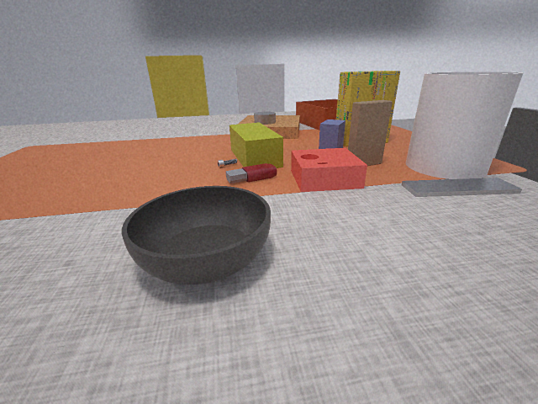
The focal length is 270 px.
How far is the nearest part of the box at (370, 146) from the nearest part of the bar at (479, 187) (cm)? approx. 5.7 cm
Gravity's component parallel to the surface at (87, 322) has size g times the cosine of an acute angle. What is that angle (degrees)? approx. 90 deg
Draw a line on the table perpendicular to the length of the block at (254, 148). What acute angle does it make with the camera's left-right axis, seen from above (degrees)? approx. 17 deg
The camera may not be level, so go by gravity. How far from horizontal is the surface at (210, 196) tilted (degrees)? approx. 83 deg
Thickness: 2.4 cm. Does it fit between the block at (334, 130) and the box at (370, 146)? yes
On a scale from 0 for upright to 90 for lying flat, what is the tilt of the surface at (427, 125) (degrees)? approx. 0 deg
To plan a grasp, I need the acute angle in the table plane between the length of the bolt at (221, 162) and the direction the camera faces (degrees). approx. 61 deg
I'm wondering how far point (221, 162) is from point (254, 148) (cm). approx. 4.5 cm
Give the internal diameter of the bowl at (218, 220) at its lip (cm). approx. 7.8 cm
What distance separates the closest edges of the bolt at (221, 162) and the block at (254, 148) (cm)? approx. 0.5 cm
